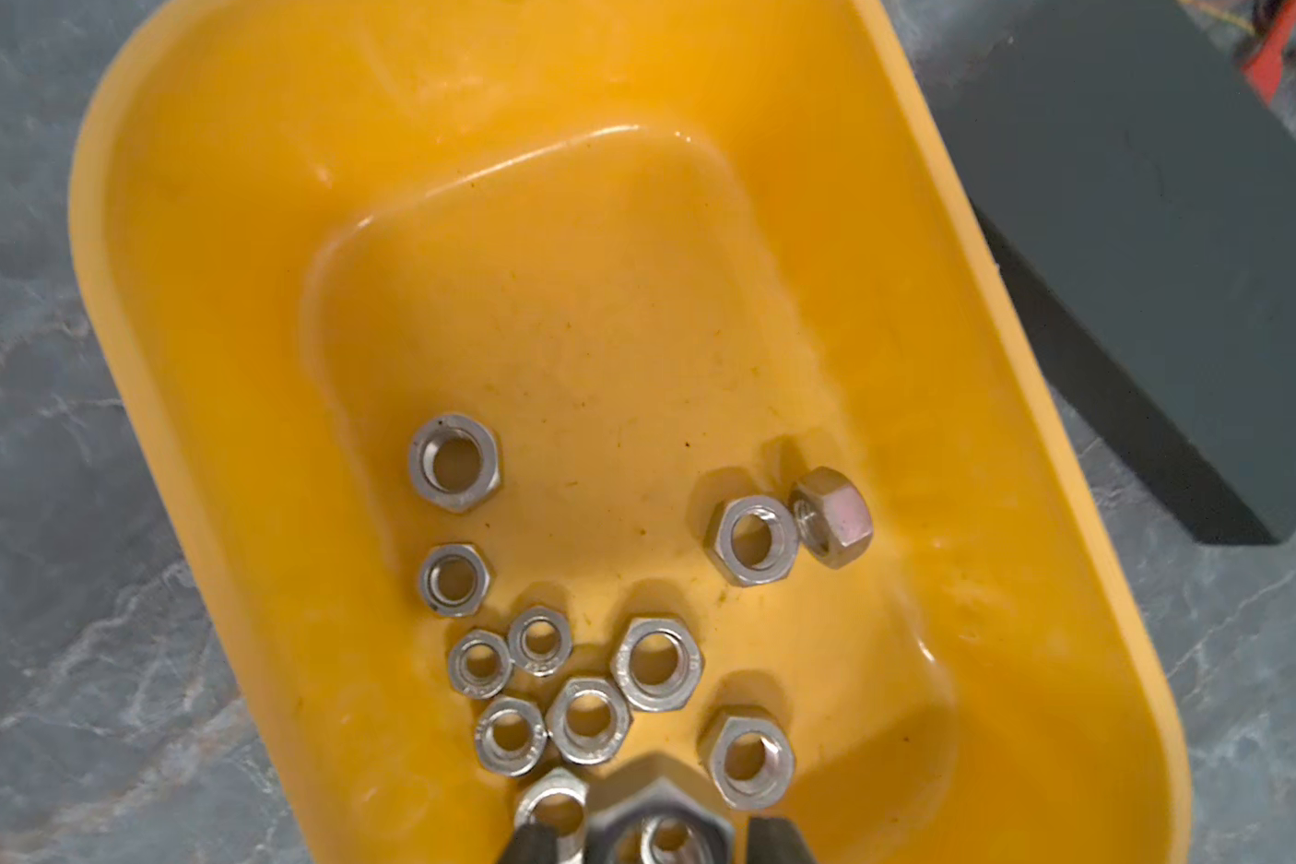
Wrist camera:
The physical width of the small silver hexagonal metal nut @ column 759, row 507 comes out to 0.03 metres.
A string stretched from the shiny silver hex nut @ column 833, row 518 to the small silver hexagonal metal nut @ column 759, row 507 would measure 0.02 metres.
